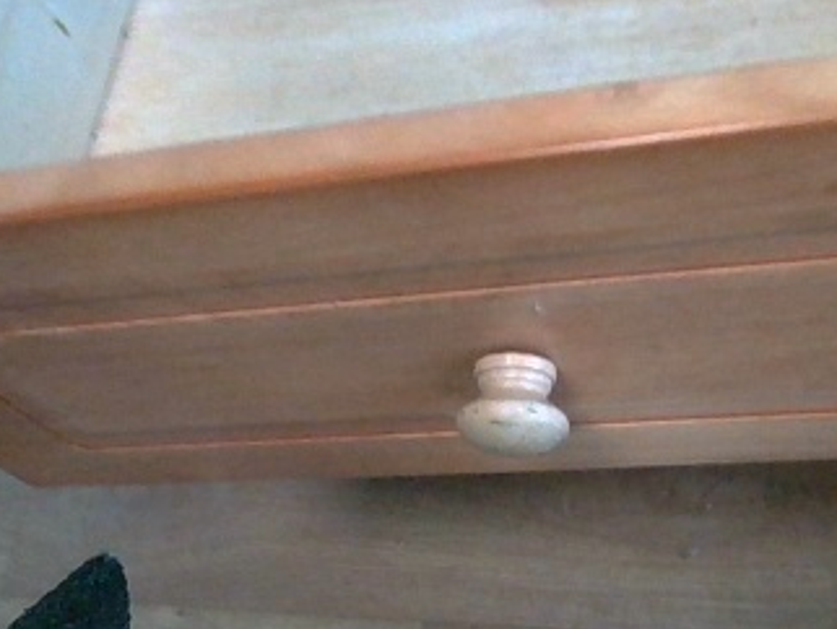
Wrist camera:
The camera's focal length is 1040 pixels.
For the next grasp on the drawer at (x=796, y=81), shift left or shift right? From what I can see, right.
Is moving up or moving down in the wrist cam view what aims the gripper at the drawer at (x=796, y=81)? In the picture, up.
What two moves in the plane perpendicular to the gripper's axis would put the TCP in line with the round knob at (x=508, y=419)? It's 0.5 centimeters to the right and 4.9 centimeters down.
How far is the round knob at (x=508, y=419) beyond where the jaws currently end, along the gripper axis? 10.6 centimeters ahead.
